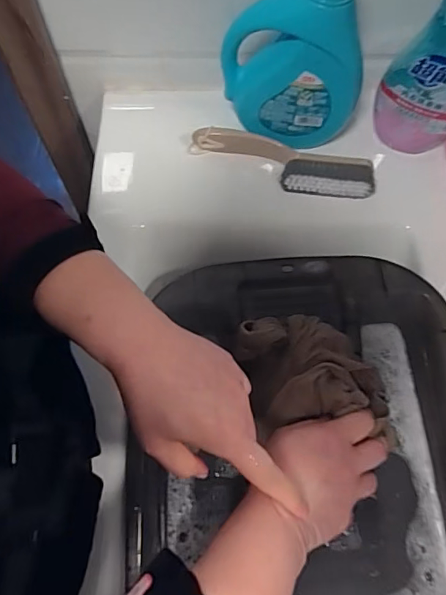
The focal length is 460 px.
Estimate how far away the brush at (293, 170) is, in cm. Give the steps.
Opposite edges: (189, 144), (376, 187)
True span parallel to the image plane ≈ 22.2 cm
Span in pixels = √((376 − 189)² + (187 − 144)²) = 192 px
Distance from the camera = focal length × true span / span in pixels = 460 × 22.2 / 192 = 53.2 cm
